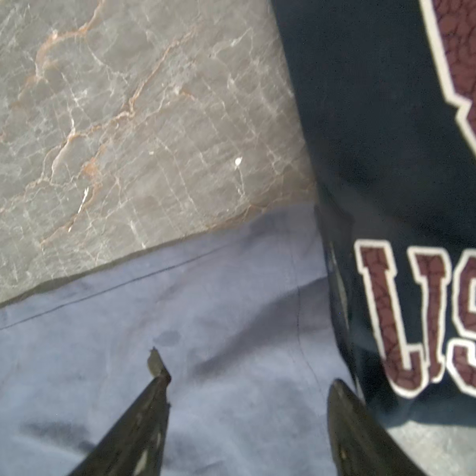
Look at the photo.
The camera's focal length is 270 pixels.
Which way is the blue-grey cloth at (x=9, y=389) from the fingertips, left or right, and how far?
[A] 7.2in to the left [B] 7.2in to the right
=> A
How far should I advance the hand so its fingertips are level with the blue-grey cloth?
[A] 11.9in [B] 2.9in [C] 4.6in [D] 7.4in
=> B
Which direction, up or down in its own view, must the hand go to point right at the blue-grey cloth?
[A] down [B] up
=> A
